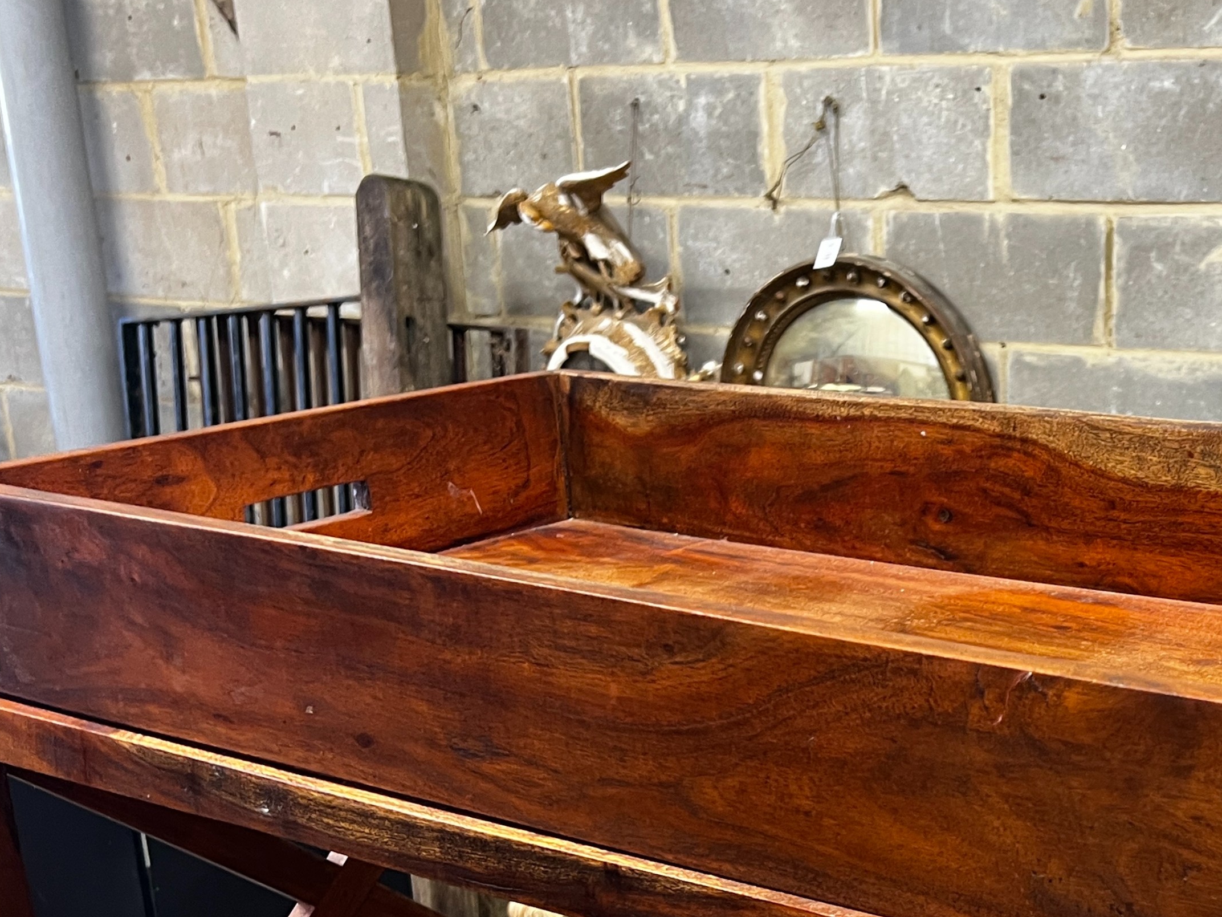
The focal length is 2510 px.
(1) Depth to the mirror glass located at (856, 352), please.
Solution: About 2.97 m
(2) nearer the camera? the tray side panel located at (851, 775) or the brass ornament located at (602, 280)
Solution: The tray side panel
